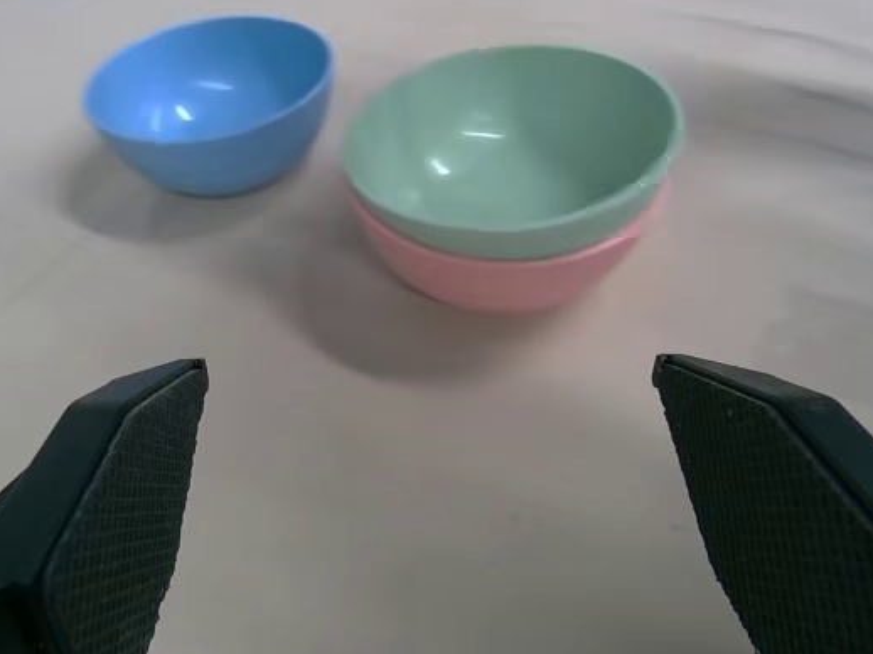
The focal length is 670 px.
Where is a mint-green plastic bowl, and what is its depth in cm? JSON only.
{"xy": [511, 150], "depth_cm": 32.8}
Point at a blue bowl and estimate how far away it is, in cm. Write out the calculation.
Location: (211, 107)
Endpoints: (85, 107), (326, 107)
Apparent size = 326 − 85 = 241 px
Actual size ≈ 13.3 cm
Distance from the camera = focal length × actual size ÷ apparent size = 670 × 13.3 ÷ 241 = 37.0 cm
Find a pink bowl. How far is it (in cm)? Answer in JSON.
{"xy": [489, 285], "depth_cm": 25.0}
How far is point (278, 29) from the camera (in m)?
0.382
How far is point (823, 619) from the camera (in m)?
0.065
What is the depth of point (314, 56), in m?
0.370
